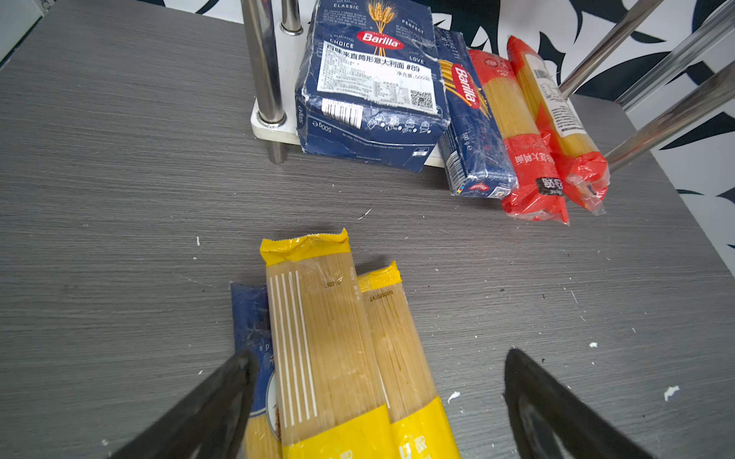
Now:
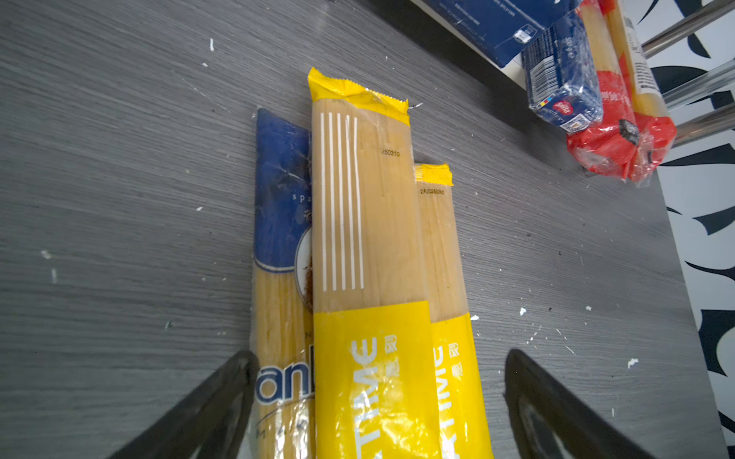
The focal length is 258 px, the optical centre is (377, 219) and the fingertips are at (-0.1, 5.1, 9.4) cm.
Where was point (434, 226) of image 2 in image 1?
[387, 327]
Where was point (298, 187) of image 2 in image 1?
[263, 338]
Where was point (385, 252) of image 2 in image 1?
[335, 374]
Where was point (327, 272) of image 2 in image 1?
[286, 410]
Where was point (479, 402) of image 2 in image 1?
out of view
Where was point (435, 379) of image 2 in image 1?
out of view
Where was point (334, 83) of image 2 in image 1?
[280, 244]
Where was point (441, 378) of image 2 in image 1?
out of view
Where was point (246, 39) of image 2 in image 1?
[221, 225]
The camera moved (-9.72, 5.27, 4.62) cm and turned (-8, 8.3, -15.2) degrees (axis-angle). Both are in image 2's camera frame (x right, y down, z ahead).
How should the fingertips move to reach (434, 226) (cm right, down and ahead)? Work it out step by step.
Match in image 1: (387, 327)
Lens distortion: small
Without the rotation = (387, 327) rotated by (8, -8.3, 15.2) degrees = (327, 282)
Shift in x = 327 - 434 = -107 px
Pixels from centre = 327 - 377 = -50 px
Depth = (focal length × move right - pixels from centre × move ahead) / shift = (258 × (-9.72) - (-50) × 4.62) / (-107) = (-2507.76 - (-231)) / (-107) = -2276.76 / (-107) = 21.3 cm
Right of the camera = (x - centre x) × depth / focal length = (434 - 377) × 21.3 / 258 = 4.7 cm
Down from the camera = (y - centre y) × depth / focal length = (226 - 219) × 21.3 / 258 = 0.6 cm
Offset = (right, down, depth) - fingertips = (4.7, 0.6, 21.3) - (-0.1, 5.1, 9.4) = (4.8, -4.5, 11.9) cm
Would closing now pinch that exact spot? no
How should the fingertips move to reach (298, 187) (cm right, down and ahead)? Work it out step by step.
Match in image 1: (263, 338)
Lens distortion: small
Without the rotation = (263, 338) rotated by (8, -8.3, 15.2) degrees = (197, 266)
Shift in x = 197 - 298 = -101 px
Pixels from centre = 197 - 377 = -180 px
Depth = (focal length × move right - pixels from centre × move ahead) / shift = (258 × (-9.72) - (-180) × 4.62) / (-101) = (-2507.76 - (-831.6)) / (-101) = -1676.16 / (-101) = 16.6 cm
Right of the camera ≈ -5.1 cm
Down from the camera ≈ -1.9 cm
Offset = (right, down, depth) - fingertips = (-5.1, -1.9, 16.6) - (-0.1, 5.1, 9.4) = (-5.0, -7.0, 7.2) cm
Would closing now pinch that exact spot? no
